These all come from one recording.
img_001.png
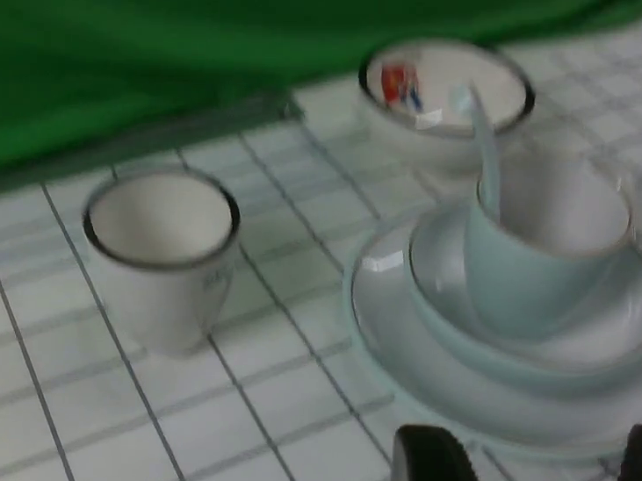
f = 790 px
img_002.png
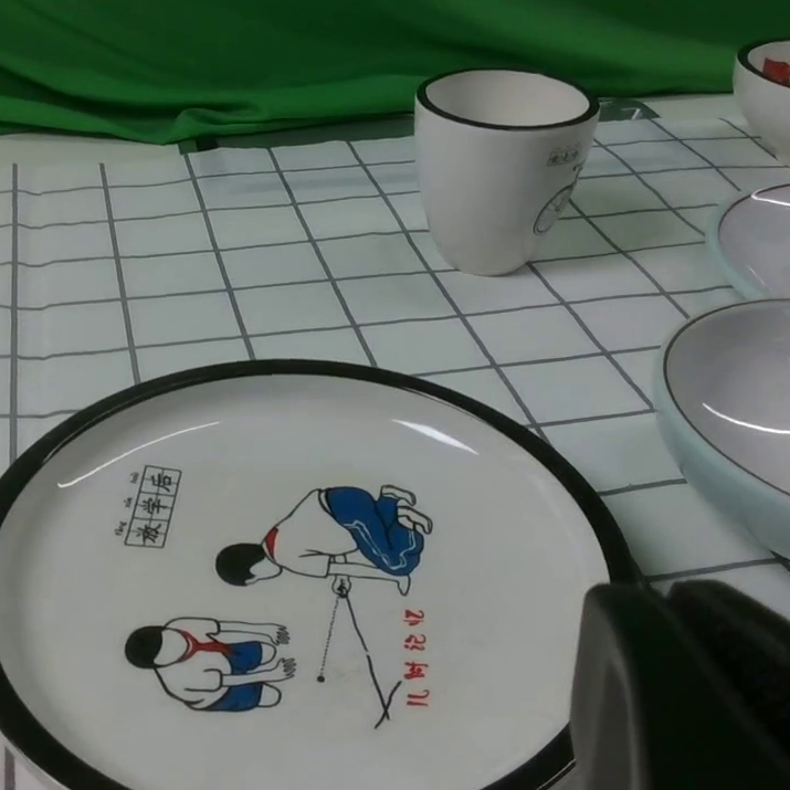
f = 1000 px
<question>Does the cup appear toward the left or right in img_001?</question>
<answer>Left</answer>
